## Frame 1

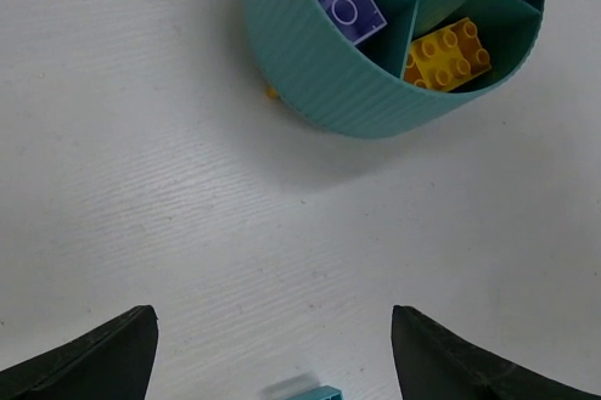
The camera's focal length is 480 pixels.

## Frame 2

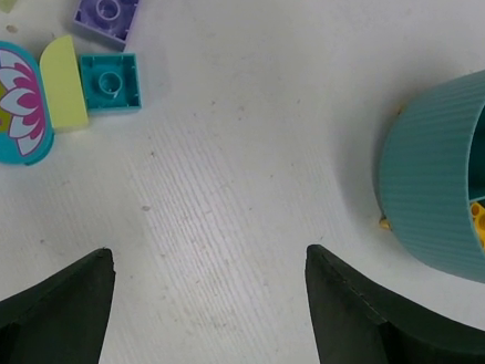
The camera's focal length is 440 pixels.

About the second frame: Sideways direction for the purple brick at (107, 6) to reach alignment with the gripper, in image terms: right.
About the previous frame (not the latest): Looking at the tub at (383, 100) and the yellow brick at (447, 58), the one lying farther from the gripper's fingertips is the yellow brick.
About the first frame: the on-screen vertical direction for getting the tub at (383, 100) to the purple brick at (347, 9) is up
